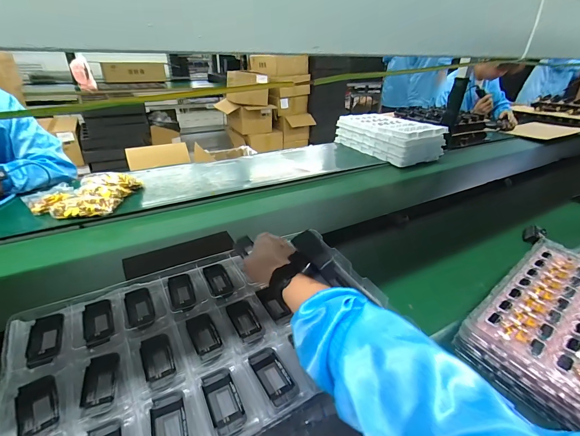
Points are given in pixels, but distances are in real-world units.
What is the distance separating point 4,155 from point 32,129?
10.8cm

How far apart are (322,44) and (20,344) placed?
2.125 ft

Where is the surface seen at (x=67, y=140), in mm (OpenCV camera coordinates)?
(-1511, -524, 2067)

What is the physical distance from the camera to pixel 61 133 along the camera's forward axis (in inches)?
79.54

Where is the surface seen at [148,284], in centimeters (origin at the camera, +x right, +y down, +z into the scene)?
(-23.2, 10.9, 49.8)

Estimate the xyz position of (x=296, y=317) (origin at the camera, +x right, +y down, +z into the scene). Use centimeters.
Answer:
(0.7, 11.1, 33.8)

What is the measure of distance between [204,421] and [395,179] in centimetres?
112.8

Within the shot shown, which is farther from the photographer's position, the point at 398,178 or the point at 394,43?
the point at 398,178

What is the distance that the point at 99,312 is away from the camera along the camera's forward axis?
44.6 centimetres

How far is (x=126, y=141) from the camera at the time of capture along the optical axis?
95.29 inches

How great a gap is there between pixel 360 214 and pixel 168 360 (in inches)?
37.26

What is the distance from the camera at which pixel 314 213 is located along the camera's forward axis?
1.116 meters

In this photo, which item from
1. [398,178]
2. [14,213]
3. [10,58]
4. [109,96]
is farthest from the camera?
[109,96]

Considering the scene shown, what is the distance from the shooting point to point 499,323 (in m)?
0.481

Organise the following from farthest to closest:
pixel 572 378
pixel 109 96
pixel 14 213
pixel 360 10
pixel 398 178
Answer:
pixel 109 96, pixel 398 178, pixel 14 213, pixel 360 10, pixel 572 378

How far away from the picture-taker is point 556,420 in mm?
396

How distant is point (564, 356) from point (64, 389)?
0.645 meters

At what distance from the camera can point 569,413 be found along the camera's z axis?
0.381 meters

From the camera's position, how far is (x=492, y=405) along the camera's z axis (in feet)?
0.744

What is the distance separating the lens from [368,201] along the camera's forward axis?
48.00 inches

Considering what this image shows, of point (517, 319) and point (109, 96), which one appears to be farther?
point (109, 96)

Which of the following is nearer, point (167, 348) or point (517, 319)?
point (167, 348)

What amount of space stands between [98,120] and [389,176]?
85.37 inches
